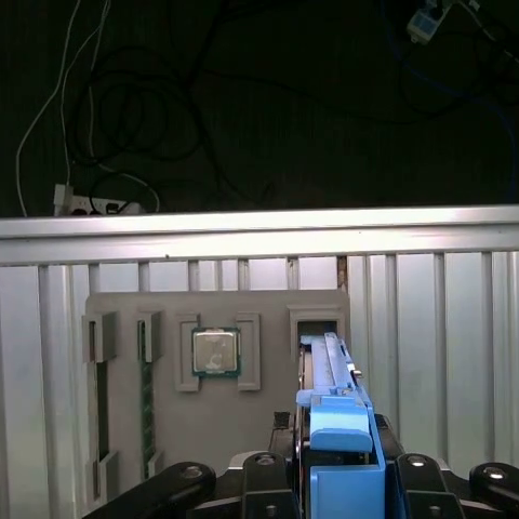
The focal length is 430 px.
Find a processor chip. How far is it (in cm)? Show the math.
Location: (214, 351)
Opposite edges: (191, 351), (239, 351)
Apparent size = 239 − 191 = 48 px
Actual size ≈ 3.6 cm
Distance from the camera = focal length × actual size ÷ apparent size = 430 × 3.6 ÷ 48 = 32.2 cm
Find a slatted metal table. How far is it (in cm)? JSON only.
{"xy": [501, 358], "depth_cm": 35.4}
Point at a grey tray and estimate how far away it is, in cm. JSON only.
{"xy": [222, 434], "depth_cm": 33.7}
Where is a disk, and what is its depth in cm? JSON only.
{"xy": [325, 362], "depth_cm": 20.6}
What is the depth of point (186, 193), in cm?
116.4
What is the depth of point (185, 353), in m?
0.326
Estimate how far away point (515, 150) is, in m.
1.189
